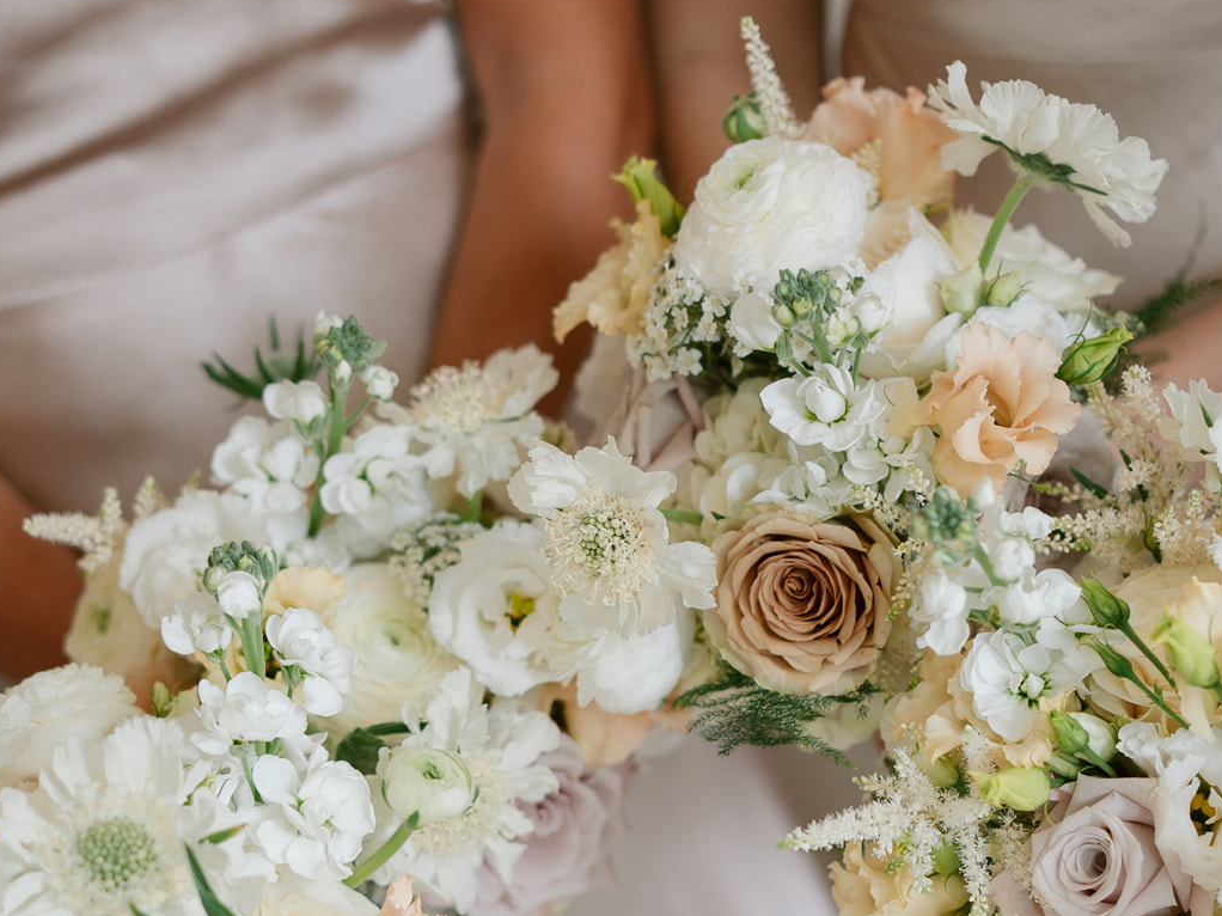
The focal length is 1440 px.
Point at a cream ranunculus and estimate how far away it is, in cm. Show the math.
Position in the image: (773, 213)
Edges: (677, 251), (869, 177)
Size in pixels = sqrt((869 - 677)**2 + (251 - 177)**2) = 206 px
Actual size ~ 6.6 cm
Distance from the camera = focal length * actual size / size in pixels = 1440 * 6.6 / 206 = 46.1 cm
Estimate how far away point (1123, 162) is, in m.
0.435
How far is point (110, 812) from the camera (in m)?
0.398
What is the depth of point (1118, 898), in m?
0.400
